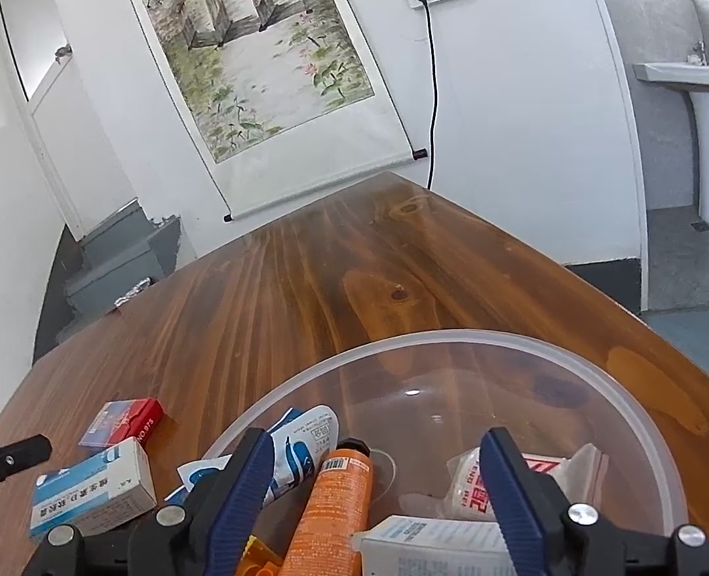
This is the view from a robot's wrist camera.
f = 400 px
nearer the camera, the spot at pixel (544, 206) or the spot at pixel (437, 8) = the spot at pixel (437, 8)
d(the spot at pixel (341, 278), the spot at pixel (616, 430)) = 31.5cm
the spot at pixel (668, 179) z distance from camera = 152.9cm
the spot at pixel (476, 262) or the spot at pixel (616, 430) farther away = the spot at pixel (476, 262)
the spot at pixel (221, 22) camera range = 106.7cm
